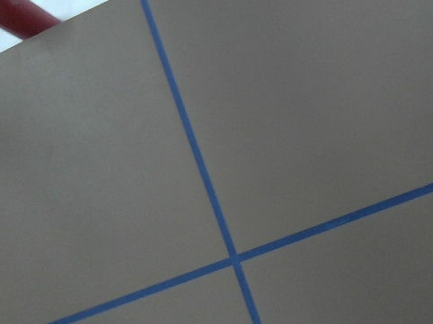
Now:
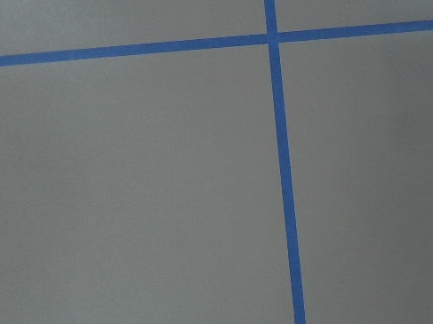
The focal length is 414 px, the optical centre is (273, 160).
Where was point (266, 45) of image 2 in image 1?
[231, 267]
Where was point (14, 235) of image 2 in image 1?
out of view
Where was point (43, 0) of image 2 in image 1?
[69, 273]
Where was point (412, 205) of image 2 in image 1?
out of view
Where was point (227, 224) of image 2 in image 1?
out of view
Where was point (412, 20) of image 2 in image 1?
[340, 216]
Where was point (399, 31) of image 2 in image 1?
[331, 227]
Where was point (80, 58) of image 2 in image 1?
[103, 310]
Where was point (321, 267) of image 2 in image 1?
out of view
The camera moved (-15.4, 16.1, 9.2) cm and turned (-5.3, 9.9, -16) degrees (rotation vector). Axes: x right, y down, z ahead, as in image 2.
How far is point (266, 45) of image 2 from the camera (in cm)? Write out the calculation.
Same point in image 1: (231, 267)
Lens distortion: small
Without the rotation = (231, 267) rotated by (5.3, -9.9, 16) degrees = (135, 205)
Shift in y = 205 - 45 = 160 px
Pixels from centre = 205 - 160 = 45 px
Depth = (focal length * move down - pixels from centre * move ahead) / shift = (414 * 16.1 - 45 * 9.2) / 160 = (6665.4 - 414) / 160 = 6251.4 / 160 = 39.1 cm
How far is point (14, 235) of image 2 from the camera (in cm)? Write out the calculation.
Same point in image 1: out of view, so can't triangulate
Depth ≈ 37.8 cm
